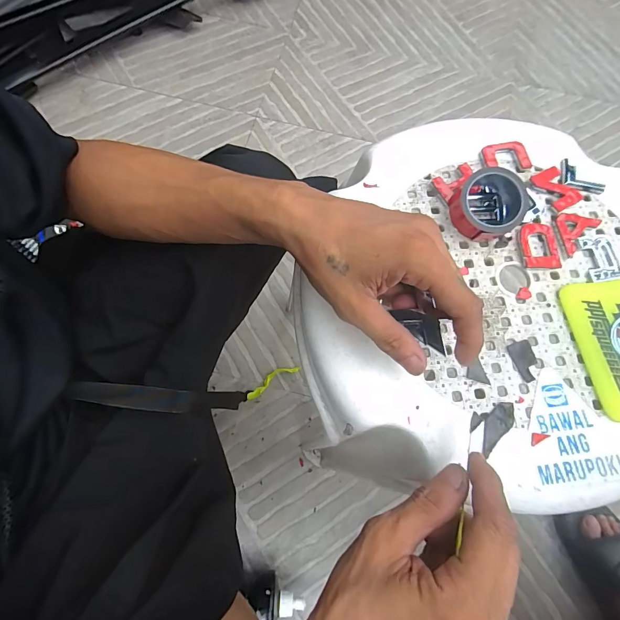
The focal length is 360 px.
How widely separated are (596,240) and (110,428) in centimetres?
48.6

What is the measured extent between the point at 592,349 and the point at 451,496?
0.511 feet

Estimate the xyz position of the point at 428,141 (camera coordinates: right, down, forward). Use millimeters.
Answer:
(108, -153, 325)

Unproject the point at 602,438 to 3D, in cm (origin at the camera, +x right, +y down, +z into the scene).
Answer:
(19.5, 8.6, 23.8)

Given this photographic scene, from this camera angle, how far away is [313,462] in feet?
2.07

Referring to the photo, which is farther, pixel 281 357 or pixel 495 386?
pixel 281 357

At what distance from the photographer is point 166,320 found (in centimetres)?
34.7

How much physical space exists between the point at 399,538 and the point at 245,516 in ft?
1.65

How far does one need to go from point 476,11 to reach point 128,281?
3.896ft

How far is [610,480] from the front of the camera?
229 mm

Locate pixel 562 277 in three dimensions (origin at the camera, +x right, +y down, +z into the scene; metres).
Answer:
(0.193, -0.025, 0.273)

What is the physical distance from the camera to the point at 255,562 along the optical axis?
0.58 metres

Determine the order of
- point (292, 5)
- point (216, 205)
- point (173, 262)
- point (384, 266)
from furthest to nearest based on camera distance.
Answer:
point (292, 5), point (173, 262), point (216, 205), point (384, 266)

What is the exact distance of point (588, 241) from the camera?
0.28 metres

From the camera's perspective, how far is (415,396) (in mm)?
243

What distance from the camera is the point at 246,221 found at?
9.02 inches

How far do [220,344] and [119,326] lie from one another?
0.10 meters

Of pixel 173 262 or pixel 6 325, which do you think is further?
pixel 173 262

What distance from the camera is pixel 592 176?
0.29 m

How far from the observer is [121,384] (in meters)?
0.37

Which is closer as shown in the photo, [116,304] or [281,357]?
[116,304]

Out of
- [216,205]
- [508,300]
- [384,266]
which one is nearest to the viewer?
[384,266]

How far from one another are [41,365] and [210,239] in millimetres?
175
